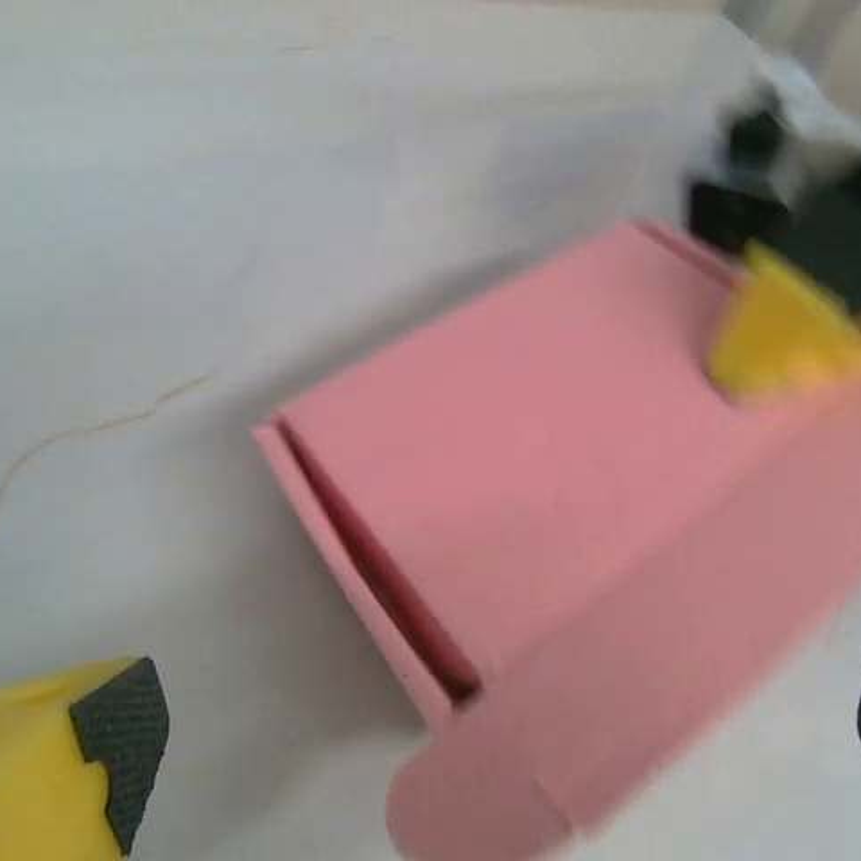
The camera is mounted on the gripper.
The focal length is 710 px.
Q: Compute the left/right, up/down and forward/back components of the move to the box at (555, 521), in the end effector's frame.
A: 1.2 centimetres right, 3.2 centimetres down and 9.1 centimetres forward.
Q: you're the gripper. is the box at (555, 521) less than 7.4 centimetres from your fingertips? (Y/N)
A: N.
